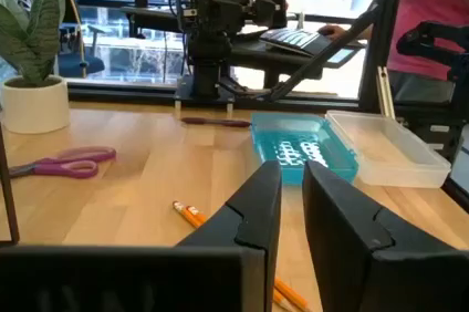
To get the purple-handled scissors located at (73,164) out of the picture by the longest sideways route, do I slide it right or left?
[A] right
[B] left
[A] right
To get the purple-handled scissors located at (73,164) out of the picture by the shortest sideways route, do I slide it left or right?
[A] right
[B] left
[B] left
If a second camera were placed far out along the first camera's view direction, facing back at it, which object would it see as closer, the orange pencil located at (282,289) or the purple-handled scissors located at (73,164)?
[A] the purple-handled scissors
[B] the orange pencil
[A] the purple-handled scissors
